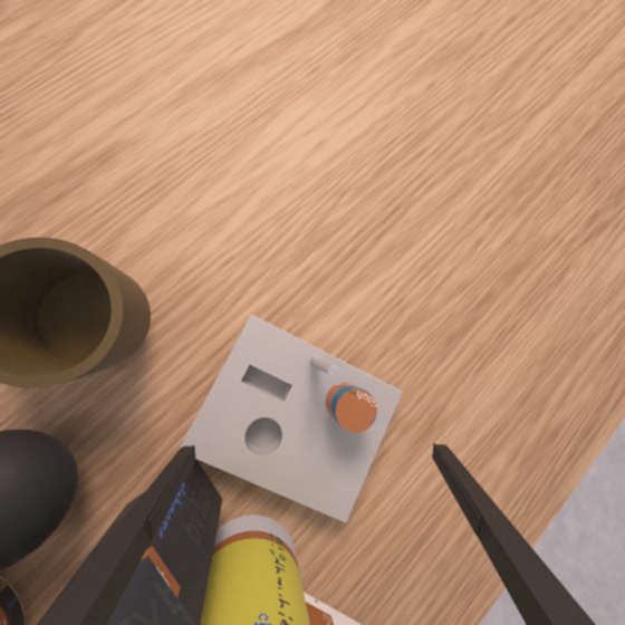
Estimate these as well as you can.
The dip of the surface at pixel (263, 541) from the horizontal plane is 90 deg.
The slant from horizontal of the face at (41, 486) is 64 deg.
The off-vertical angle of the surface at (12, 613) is 0 deg.
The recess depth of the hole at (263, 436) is 13 millimeters.
